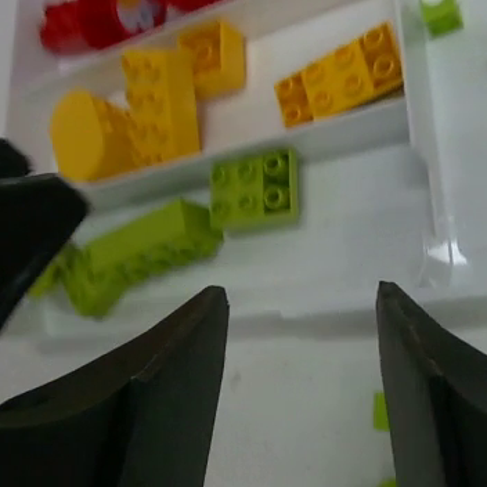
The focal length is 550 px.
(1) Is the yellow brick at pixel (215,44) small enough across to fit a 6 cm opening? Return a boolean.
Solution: True
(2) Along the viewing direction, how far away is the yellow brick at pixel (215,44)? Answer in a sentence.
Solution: Measured from the camera, the yellow brick at pixel (215,44) is 29.1 cm away.
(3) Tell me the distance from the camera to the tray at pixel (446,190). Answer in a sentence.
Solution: The tray at pixel (446,190) sits 24.0 cm from the camera.
